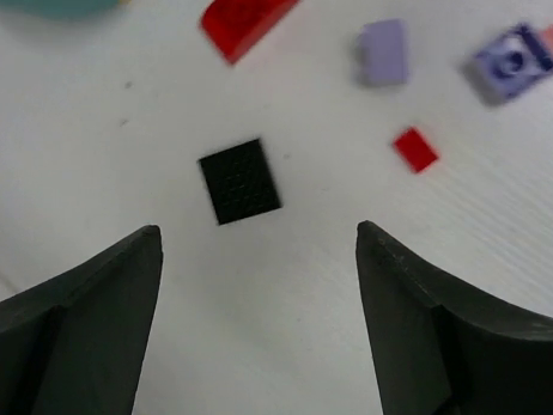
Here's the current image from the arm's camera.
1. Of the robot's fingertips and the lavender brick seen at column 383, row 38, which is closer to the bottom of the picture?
The robot's fingertips
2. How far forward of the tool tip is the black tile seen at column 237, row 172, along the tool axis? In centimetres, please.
12.2 cm
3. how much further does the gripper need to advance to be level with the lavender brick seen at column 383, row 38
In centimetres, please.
13.2 cm
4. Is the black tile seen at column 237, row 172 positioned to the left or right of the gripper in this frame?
Left
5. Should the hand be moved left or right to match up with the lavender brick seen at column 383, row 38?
Right
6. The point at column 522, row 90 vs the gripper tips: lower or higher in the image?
Higher
